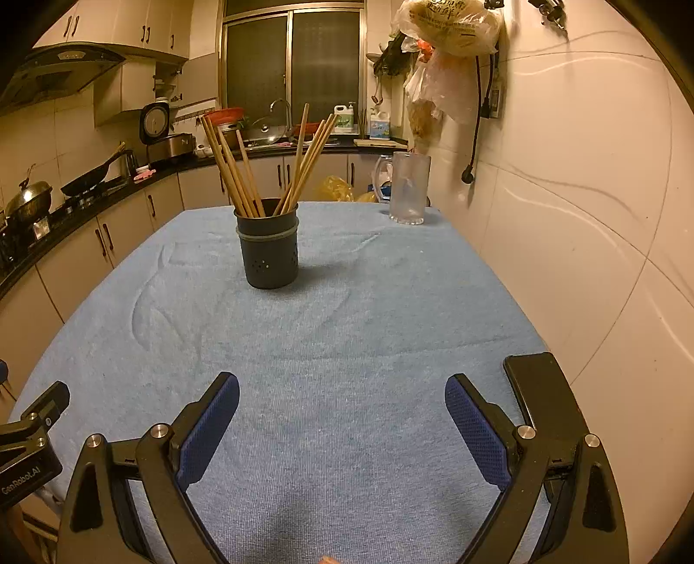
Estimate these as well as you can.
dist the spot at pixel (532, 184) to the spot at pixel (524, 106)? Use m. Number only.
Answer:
0.185
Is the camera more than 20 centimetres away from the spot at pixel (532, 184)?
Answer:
Yes
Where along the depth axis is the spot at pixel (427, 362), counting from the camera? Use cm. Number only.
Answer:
24.7
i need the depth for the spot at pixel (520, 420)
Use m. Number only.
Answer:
0.185
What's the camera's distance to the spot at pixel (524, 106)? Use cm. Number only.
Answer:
35.0
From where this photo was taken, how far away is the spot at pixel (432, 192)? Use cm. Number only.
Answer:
100.1
